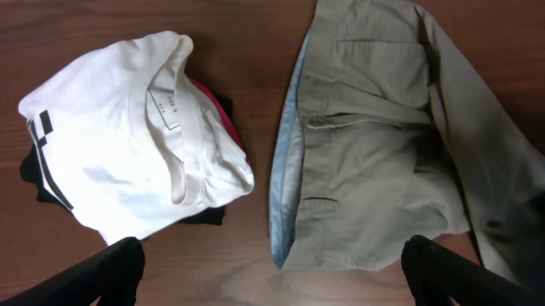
Prompt: Moving the white garment @ (145, 165) the least distance sideways to touch a side border, which border, left or right, would it touch?
A) left B) right
Response: A

Prompt: Suppose the grey-green fabric @ (410, 127) gets bumped rightward in the photo. Does that move it toward the centre?
A) no B) yes
Response: A

